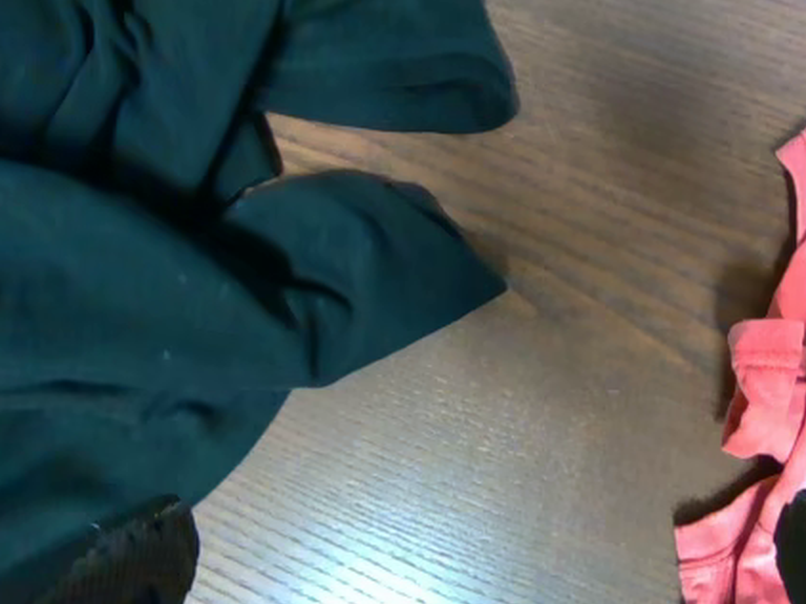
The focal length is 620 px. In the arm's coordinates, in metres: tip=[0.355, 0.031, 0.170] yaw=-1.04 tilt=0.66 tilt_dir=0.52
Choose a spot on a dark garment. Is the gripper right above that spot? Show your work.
Dark garment: at (115, 302)
Going straight down, the gripper lands at: (482, 464)
Error right in the picture ≈ -0.145 m
Error up in the picture ≈ 0.062 m
Picture right, in the arm's axes = (cos(yaw), sin(yaw)) = (cos(-1.04), sin(-1.04)) = (0.506, -0.862)
Picture up, in the arm's axes = (-sin(yaw), cos(yaw)) = (0.862, 0.506)
Move = error right × picture right + error up × picture up = -0.145 × (0.506, -0.862) + 0.062 × (0.862, 0.506) = (-0.020, 0.156) m
Goal = tip + move = (0.355, 0.031) + (-0.020, 0.156) = (0.335, 0.187) m
Length of the move = √((-0.020)² + 0.156²) = 0.157 m
Lined up (within 0.02 m)? 0.157 ≥ 0.02, so no
